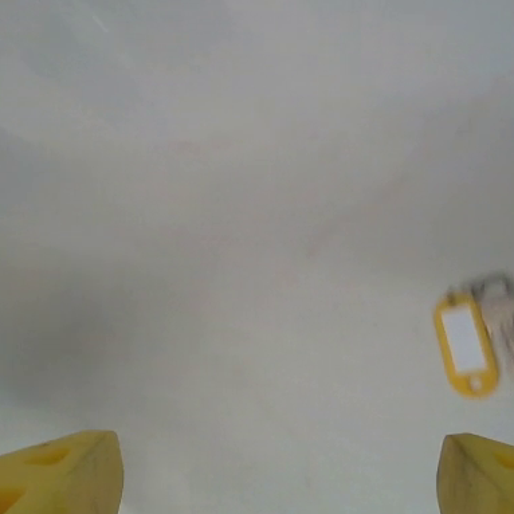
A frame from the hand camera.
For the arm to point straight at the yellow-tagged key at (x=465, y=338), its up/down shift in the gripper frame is 7 cm down.
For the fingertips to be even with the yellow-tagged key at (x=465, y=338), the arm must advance 14 cm.
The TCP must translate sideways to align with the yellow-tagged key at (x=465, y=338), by 9 cm to the right.
